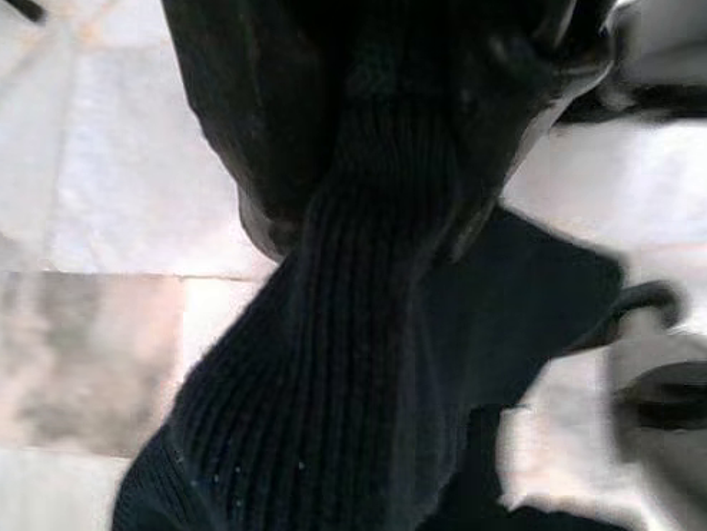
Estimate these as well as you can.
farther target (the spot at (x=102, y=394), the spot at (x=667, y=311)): spot at (x=102, y=394)
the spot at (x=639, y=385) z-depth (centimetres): 42.2
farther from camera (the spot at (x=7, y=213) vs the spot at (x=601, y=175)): spot at (x=7, y=213)
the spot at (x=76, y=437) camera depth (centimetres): 88.2
